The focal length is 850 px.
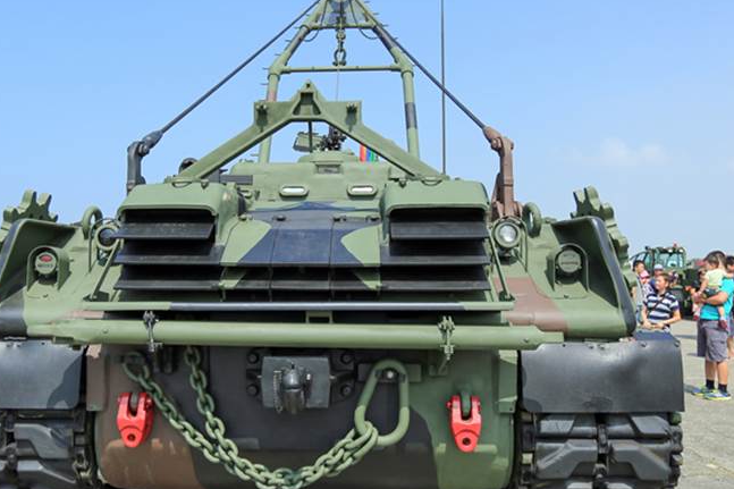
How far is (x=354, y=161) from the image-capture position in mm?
6532

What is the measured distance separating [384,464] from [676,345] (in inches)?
60.1

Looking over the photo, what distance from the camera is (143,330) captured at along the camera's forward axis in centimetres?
372

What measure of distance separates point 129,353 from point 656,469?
2539 millimetres

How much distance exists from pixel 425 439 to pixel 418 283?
0.76 metres

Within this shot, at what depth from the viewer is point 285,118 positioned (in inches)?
221

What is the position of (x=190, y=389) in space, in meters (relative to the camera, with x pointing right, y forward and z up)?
(-0.86, 4.12, -0.70)

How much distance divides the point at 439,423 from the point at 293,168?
2.65 m

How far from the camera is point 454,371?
160 inches

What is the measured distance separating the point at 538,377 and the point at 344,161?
2.75 m

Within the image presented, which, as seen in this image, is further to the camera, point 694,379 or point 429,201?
point 694,379

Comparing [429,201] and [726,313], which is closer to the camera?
[429,201]

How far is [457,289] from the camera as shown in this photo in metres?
3.94

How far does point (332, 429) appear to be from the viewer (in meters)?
4.07

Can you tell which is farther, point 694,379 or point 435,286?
point 694,379

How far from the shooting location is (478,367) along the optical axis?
4.09m

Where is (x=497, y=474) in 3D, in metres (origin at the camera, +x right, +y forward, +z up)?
(0.64, 4.23, -1.13)

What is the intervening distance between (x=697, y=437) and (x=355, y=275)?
17.3ft

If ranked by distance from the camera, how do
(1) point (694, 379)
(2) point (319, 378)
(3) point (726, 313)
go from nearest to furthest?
1. (2) point (319, 378)
2. (3) point (726, 313)
3. (1) point (694, 379)

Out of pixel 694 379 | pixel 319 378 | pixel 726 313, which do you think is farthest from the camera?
pixel 694 379

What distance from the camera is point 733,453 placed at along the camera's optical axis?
24.2ft

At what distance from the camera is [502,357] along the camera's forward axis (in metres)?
4.08

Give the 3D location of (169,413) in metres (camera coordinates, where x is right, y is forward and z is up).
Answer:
(-0.93, 4.00, -0.80)
